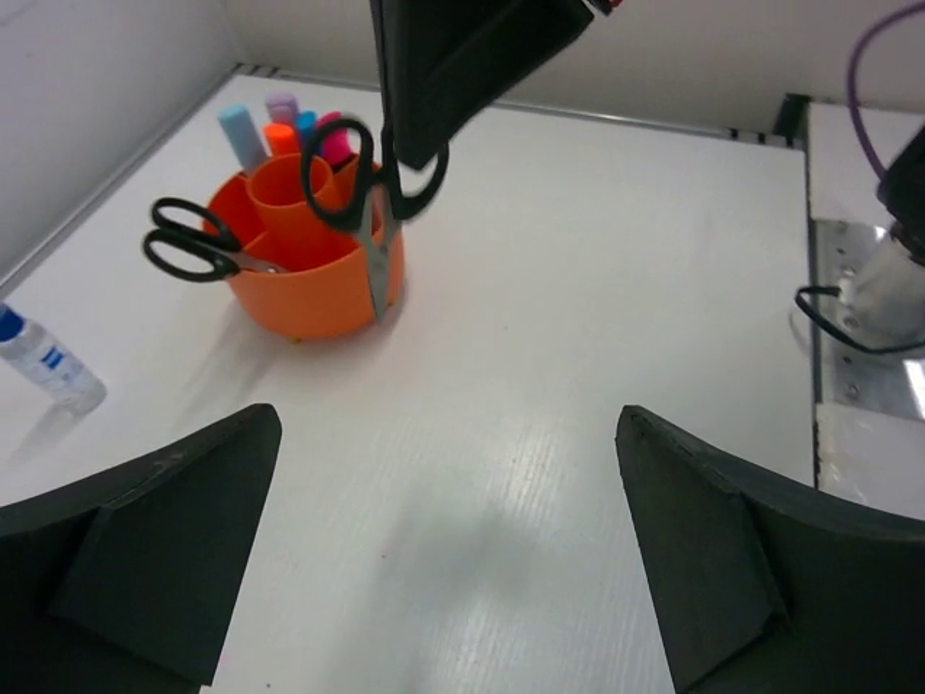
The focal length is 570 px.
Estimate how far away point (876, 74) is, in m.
0.593
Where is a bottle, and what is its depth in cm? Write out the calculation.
Position in the image: (36, 354)
Edge pixels: (29, 379), (59, 342)
Size in the image = sqrt((59 - 29)^2 + (379 - 342)^2) = 48 px
Real size: about 3.3 cm
Distance from the camera = focal length * real size / size in the image = 570 * 3.3 / 48 = 39.2 cm
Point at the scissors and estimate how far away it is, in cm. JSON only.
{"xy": [220, 249], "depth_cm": 39.1}
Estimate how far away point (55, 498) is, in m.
0.086
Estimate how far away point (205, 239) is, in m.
0.382
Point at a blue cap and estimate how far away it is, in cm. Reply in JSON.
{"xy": [10, 321], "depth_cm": 36.9}
